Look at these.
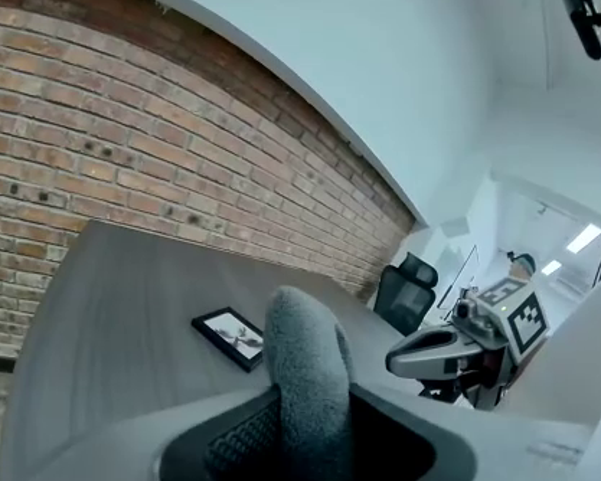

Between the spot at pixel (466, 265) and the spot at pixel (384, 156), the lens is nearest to the spot at pixel (384, 156).
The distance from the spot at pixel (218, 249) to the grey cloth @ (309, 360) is 33.8 inches.
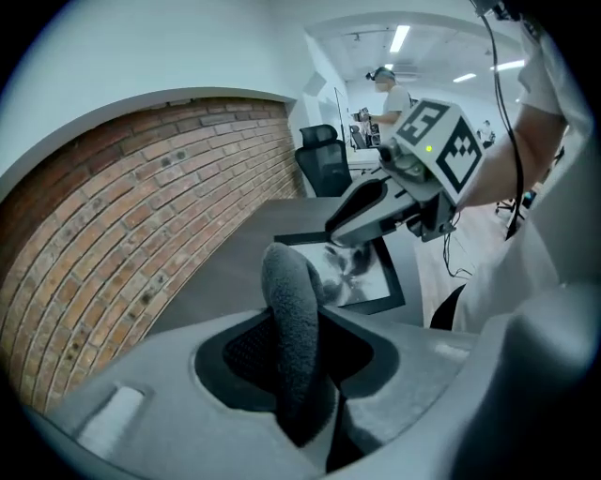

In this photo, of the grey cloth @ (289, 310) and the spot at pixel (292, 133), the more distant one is the spot at pixel (292, 133).
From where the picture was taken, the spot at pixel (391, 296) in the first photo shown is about 53.3 inches away.
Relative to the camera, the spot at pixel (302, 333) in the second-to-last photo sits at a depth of 3.7 inches.
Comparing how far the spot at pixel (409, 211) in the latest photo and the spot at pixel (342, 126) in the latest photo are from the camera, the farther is the spot at pixel (342, 126) in the latest photo.
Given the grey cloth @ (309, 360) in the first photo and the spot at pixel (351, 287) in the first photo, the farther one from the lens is the spot at pixel (351, 287) in the first photo.
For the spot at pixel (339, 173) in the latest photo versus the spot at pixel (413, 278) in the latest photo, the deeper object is the spot at pixel (339, 173) in the latest photo.
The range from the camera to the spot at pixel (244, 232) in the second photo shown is 27.4 inches.
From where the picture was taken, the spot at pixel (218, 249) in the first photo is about 34.4 inches away.
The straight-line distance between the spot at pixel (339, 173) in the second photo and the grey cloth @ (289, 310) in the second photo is 48.7 inches.
